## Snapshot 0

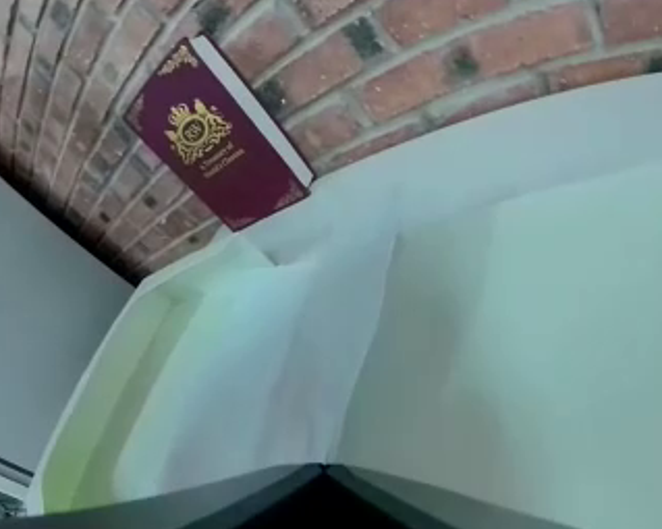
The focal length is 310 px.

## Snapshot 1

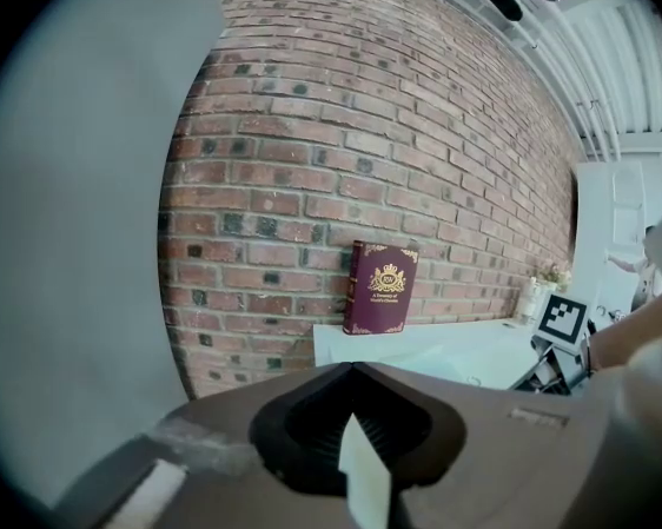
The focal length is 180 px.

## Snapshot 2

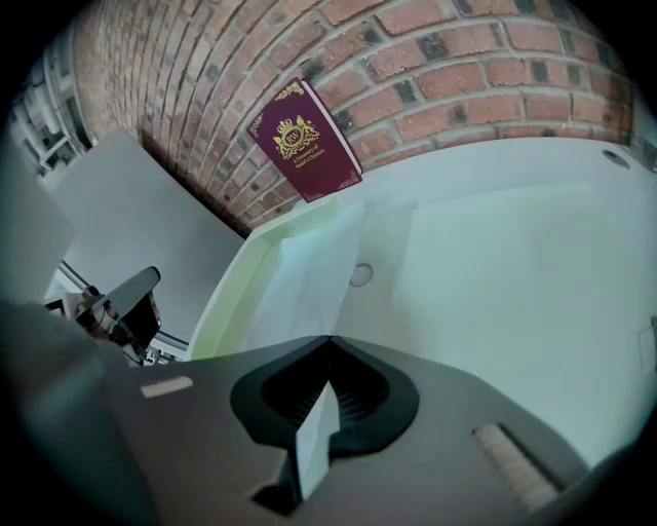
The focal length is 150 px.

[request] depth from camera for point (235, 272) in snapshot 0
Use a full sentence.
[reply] The camera is separated from point (235, 272) in snapshot 0 by 30.4 centimeters.
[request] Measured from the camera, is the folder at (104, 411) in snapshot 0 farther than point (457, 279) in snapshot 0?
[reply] yes
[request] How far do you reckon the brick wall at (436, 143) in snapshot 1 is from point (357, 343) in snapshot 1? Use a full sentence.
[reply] The distance separating the brick wall at (436, 143) in snapshot 1 and point (357, 343) in snapshot 1 is roughly 57.4 centimeters.
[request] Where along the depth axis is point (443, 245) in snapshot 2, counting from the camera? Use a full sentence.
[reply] Point (443, 245) in snapshot 2 has a depth from the camera of 12.7 centimeters.
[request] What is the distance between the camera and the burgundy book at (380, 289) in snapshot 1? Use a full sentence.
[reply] The camera depth at the burgundy book at (380, 289) in snapshot 1 is 39.0 centimeters.
